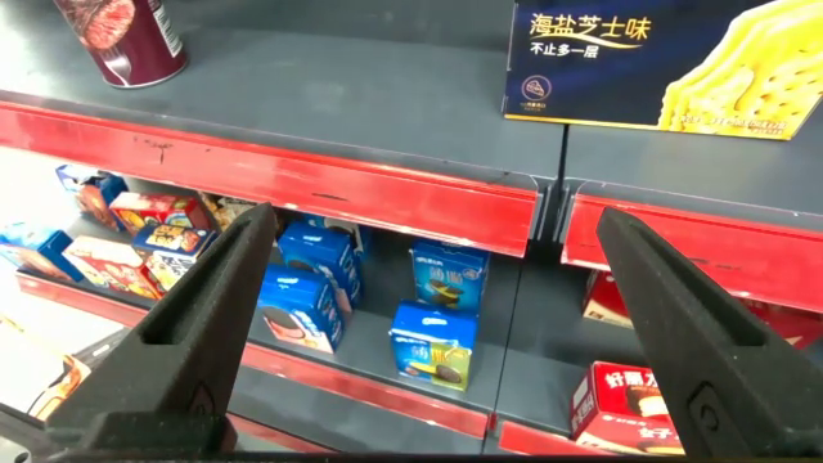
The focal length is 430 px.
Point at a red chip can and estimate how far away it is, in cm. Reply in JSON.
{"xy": [130, 39], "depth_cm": 30.9}
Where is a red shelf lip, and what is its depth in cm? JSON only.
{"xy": [461, 211], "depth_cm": 25.9}
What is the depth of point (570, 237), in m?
0.243
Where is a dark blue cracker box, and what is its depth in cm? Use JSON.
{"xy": [432, 333], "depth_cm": 48.6}
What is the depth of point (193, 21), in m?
0.405
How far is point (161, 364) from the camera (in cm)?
7.0
